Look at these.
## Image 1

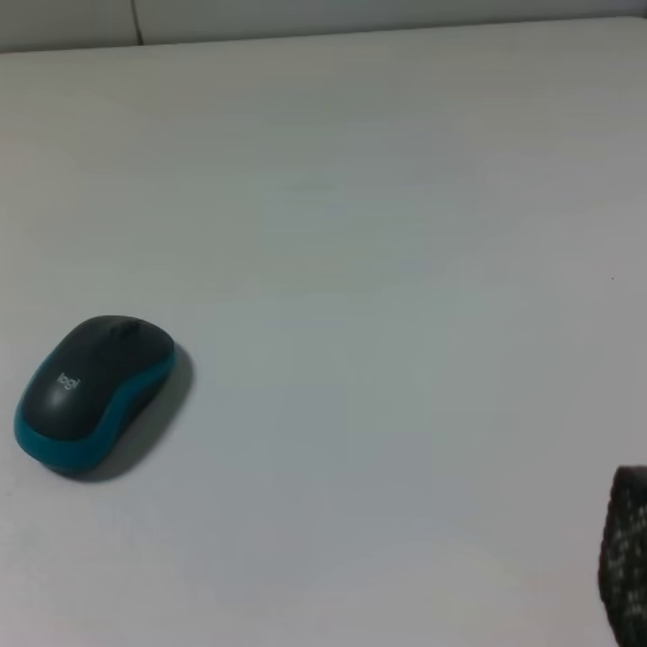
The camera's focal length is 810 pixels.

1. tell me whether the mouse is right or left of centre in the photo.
left
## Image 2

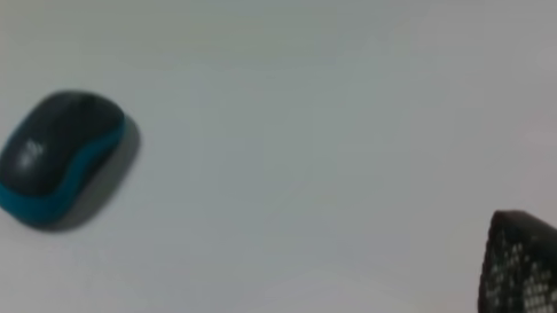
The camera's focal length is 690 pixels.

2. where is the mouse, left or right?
left
